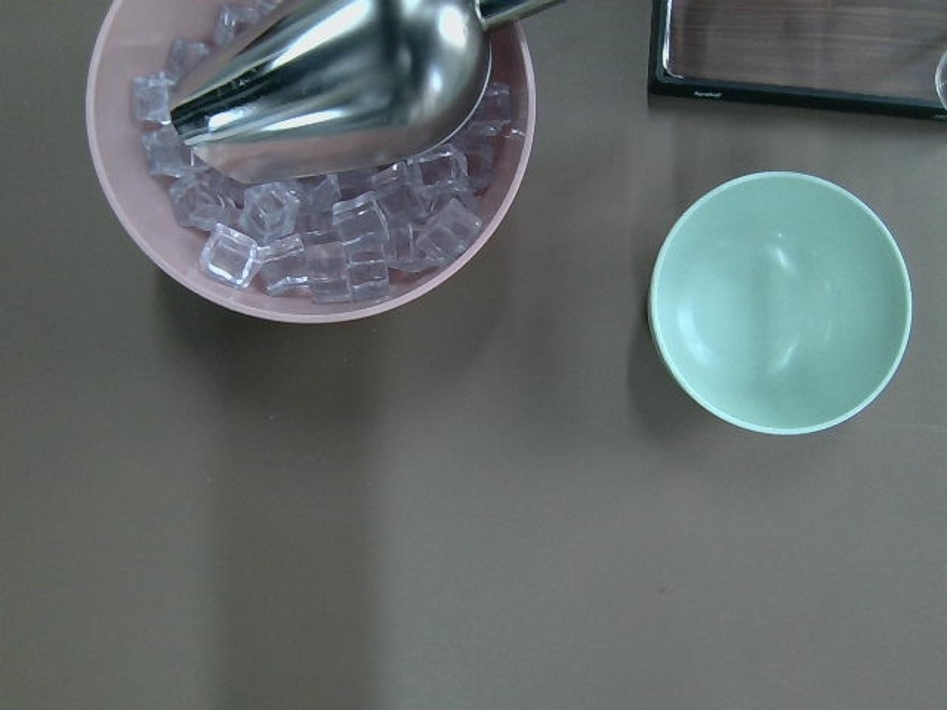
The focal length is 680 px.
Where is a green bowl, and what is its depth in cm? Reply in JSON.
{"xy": [780, 299], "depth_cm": 39.5}
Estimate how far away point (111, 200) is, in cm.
30.1
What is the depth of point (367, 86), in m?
0.296
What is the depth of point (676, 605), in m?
0.392
